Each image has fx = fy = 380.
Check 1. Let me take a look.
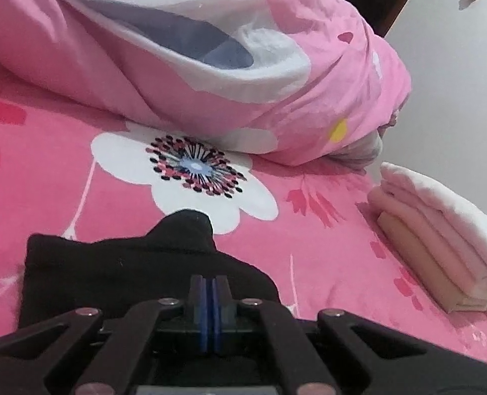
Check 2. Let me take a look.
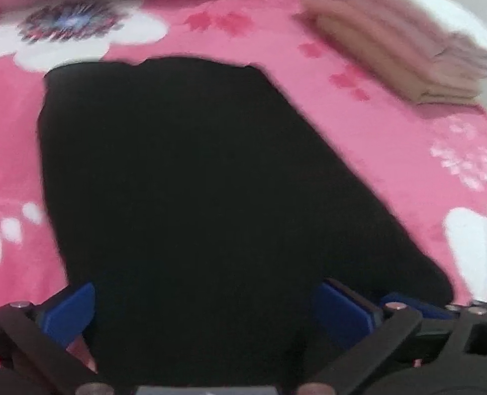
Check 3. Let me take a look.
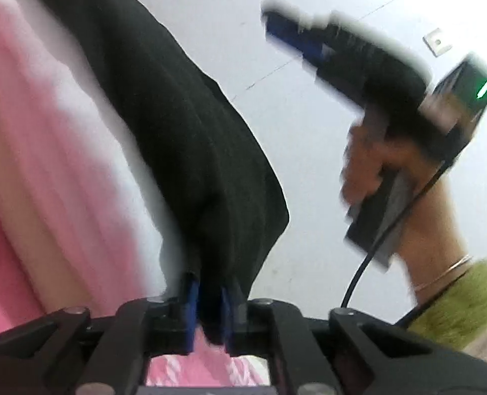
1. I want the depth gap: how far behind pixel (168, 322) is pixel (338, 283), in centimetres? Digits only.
109.5
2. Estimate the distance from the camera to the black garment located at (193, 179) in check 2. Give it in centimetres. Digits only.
22.4
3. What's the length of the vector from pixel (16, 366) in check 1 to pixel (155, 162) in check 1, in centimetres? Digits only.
36.1
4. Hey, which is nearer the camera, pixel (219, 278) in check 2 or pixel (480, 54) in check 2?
pixel (219, 278) in check 2
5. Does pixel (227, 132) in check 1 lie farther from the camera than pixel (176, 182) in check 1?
Yep.
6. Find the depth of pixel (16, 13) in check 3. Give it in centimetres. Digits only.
12.5
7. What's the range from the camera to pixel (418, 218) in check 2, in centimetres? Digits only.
29.4
